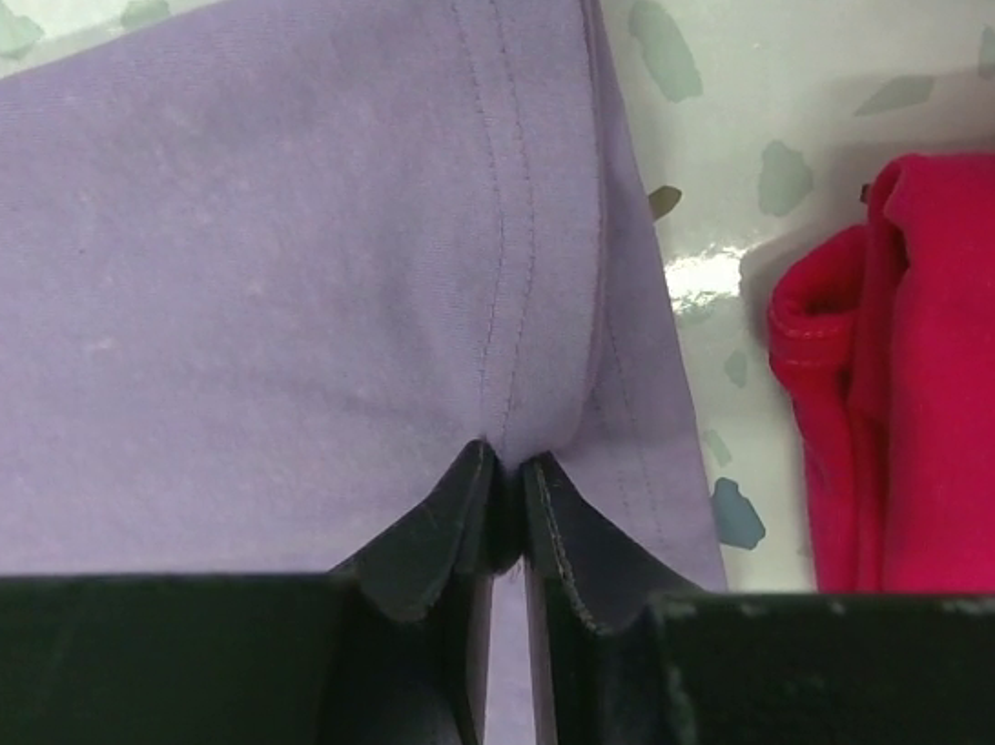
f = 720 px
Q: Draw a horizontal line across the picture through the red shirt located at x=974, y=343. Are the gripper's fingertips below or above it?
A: below
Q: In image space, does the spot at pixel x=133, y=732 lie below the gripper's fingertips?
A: yes
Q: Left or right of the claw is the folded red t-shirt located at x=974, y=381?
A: right
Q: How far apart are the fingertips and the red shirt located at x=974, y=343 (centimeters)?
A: 8.6
